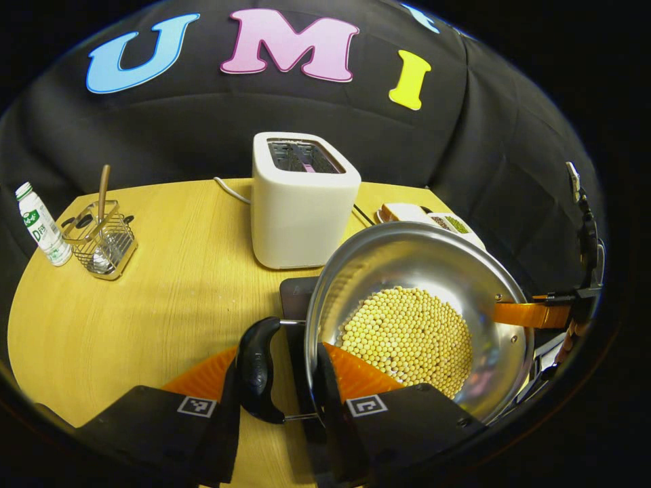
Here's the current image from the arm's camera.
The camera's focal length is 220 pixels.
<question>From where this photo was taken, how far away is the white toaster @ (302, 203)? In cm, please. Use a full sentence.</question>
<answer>From the viewpoint of this photo, the white toaster @ (302, 203) is 23.4 cm away.</answer>
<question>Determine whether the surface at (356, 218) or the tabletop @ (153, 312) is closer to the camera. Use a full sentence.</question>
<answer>Comparing the surface at (356, 218) and the tabletop @ (153, 312), the smaller distance from the camera belongs to the tabletop @ (153, 312).</answer>
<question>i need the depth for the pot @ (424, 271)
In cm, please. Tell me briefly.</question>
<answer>The depth of the pot @ (424, 271) is 25.1 cm.</answer>
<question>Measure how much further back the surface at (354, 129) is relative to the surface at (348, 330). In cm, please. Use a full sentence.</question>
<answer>Behind the surface at (348, 330), at a greater camera distance, sits the surface at (354, 129), by 42.8 cm.</answer>
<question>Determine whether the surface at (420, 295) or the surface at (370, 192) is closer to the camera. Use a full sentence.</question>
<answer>Of the surface at (420, 295) and the surface at (370, 192), the one in front from the camera's view is the surface at (420, 295).</answer>
